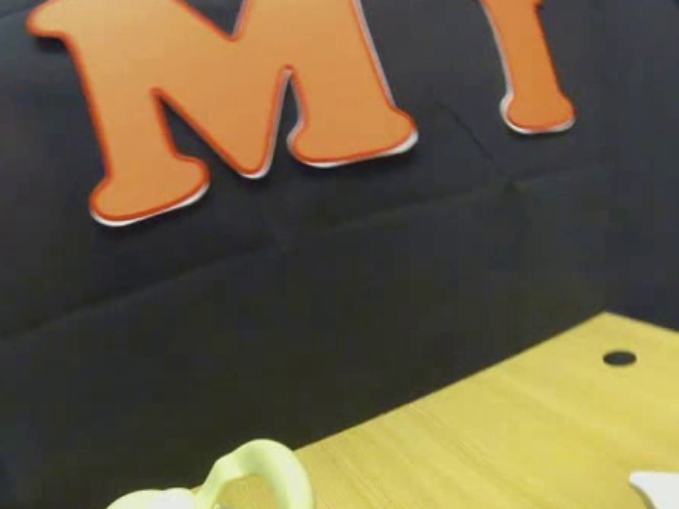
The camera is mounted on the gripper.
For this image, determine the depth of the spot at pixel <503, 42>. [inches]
21.5 inches
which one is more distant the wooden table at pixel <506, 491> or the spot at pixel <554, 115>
the spot at pixel <554, 115>
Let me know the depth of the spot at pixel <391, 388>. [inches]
23.0 inches
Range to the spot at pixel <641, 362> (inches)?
20.3 inches
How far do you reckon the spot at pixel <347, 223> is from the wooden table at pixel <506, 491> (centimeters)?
33.3 centimeters
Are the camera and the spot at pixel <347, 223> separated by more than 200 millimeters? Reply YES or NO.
YES
